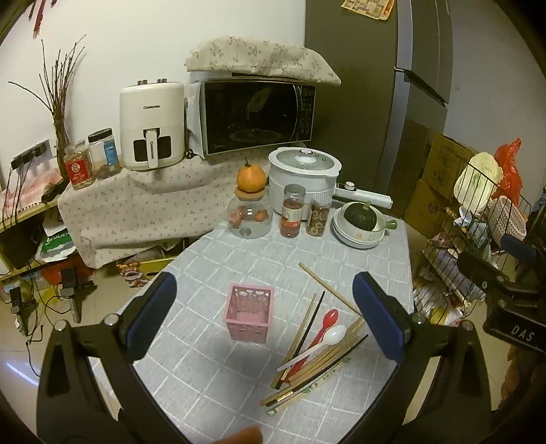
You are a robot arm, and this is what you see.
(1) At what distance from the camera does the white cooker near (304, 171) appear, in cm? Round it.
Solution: Roughly 57 cm.
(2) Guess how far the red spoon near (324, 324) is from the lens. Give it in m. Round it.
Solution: Roughly 0.38 m from the viewpoint.
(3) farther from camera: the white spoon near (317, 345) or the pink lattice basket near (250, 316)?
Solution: It's the pink lattice basket.
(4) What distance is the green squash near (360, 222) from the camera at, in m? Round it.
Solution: It's roughly 0.54 m from the lens.
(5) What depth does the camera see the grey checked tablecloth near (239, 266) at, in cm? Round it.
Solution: Approximately 51 cm.
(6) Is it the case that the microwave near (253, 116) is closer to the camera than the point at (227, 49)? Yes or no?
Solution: no
